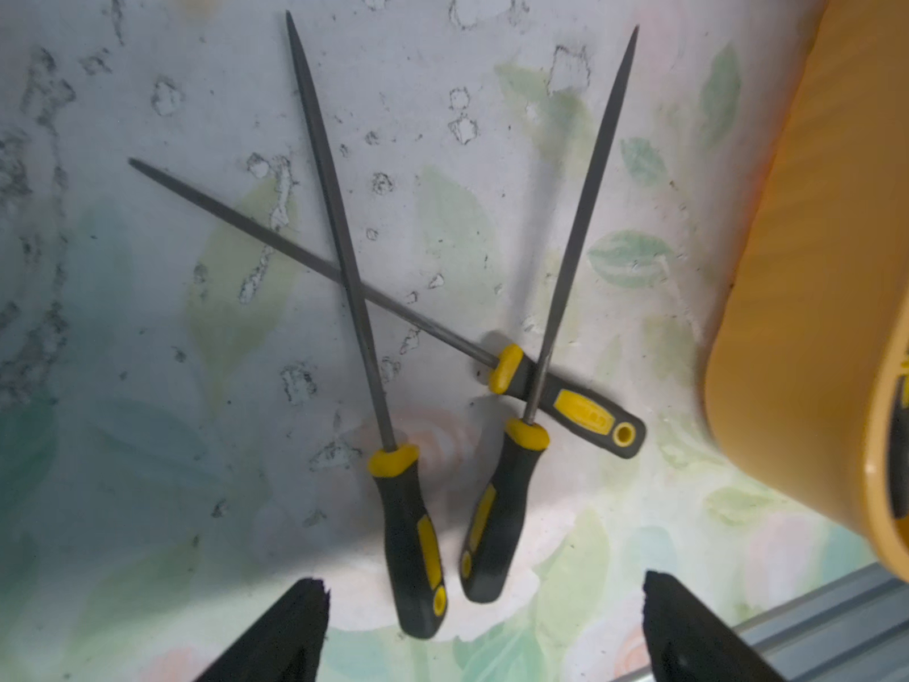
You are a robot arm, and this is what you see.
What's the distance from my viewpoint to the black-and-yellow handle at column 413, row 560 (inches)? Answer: 5 in.
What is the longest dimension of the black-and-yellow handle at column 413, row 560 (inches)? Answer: 2 in.
